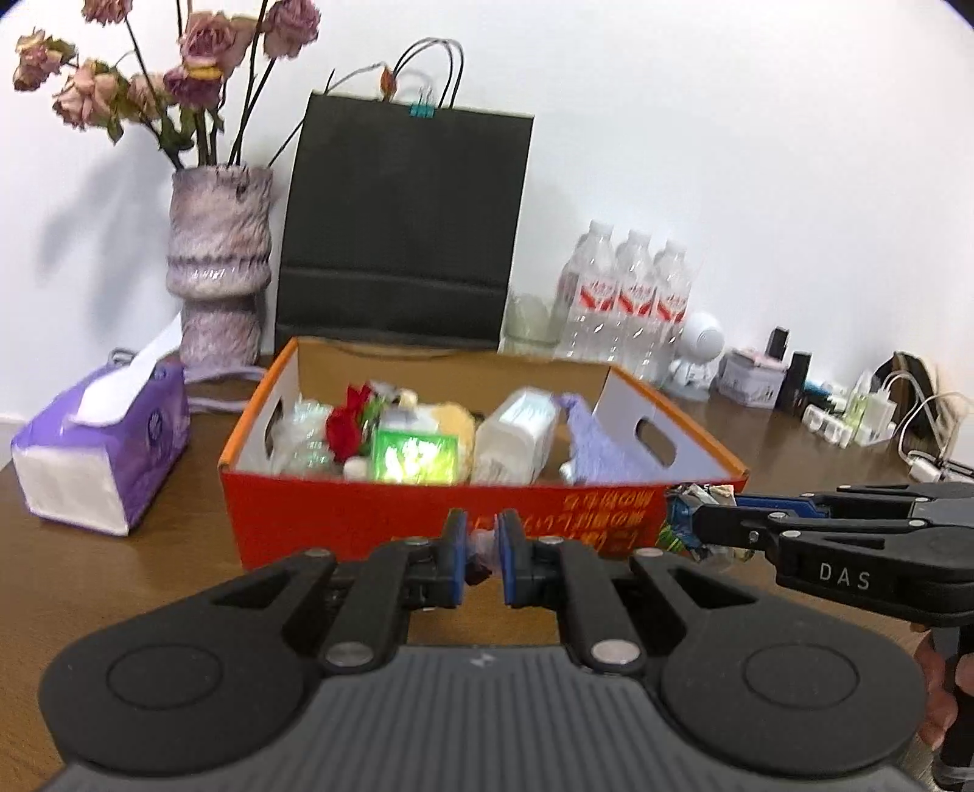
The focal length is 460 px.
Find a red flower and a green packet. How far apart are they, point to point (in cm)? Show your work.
Red flower: pixel (343, 432), depth ≈ 26.4 cm
Green packet: pixel (403, 457), depth ≈ 24.1 cm
Offset in the image plane ≈ 4.3 cm
Depth offset = 26.4 - 24.1 = 2.3 cm
Straight-line distance = √(offset in the image plane² + depth offset²) = √(4.3² + 2.3²) = 4.9 cm
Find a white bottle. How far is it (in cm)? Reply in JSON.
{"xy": [590, 279], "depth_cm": 56.3}
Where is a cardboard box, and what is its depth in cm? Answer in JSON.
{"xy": [279, 515], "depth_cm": 20.3}
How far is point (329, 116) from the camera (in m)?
0.383
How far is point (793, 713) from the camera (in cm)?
3.8
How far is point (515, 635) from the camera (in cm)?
21.5
